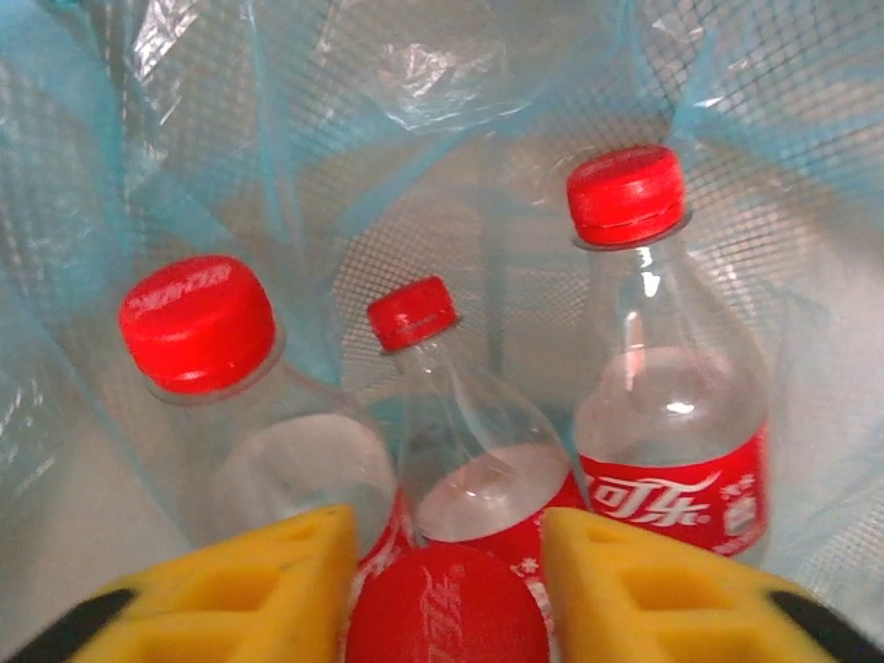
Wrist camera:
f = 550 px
- Is a rightward move in the image the correct choice for getting from the tall bottle at <677, 442> to the red cap at <445, 623>?
= no
- Passing an item from the spot of the red cap at <445, 623> to the spot of the tall bottle at <677, 442>, which image direction does it move: left or right?
= right
- If the red cap at <445, 623> and the tall bottle at <677, 442> swapped places, would the red cap at <445, 623> end up farther from the camera than it is now?
= yes
